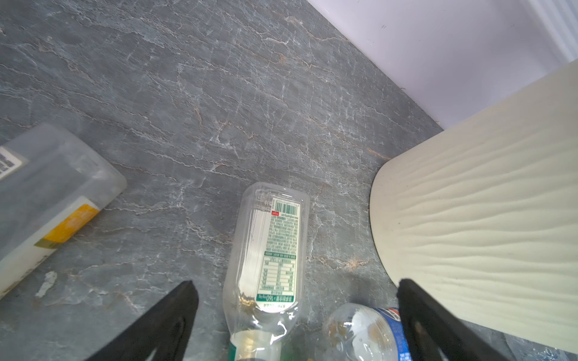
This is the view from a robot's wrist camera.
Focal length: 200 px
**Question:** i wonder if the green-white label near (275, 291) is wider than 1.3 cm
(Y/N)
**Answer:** Y

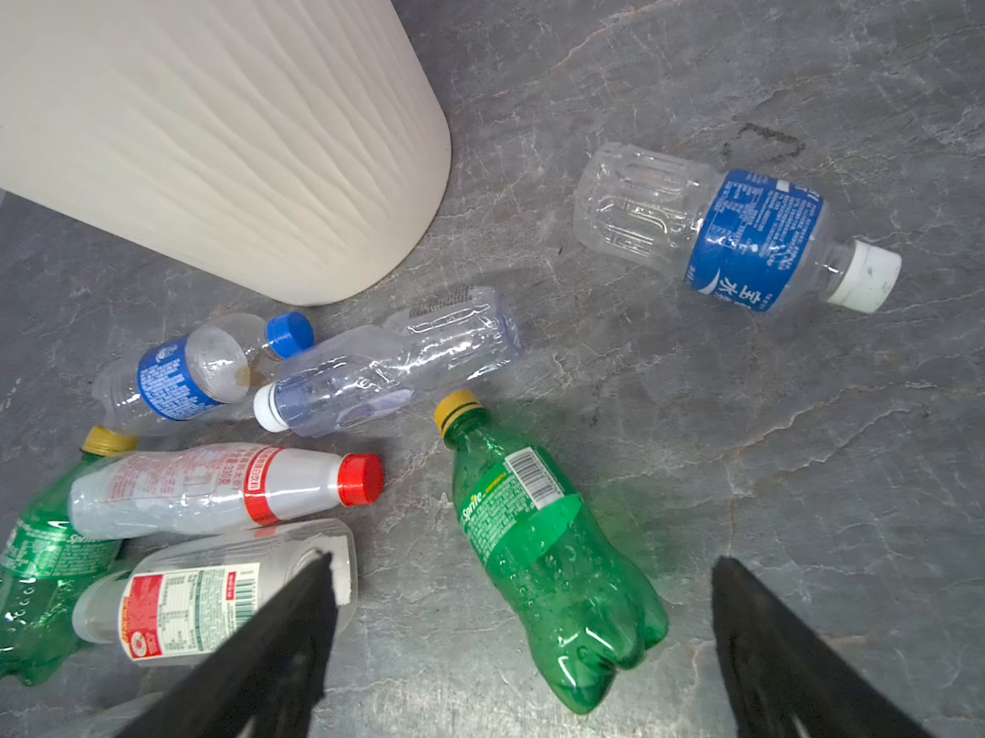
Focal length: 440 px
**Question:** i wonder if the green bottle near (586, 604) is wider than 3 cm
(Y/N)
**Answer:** Y

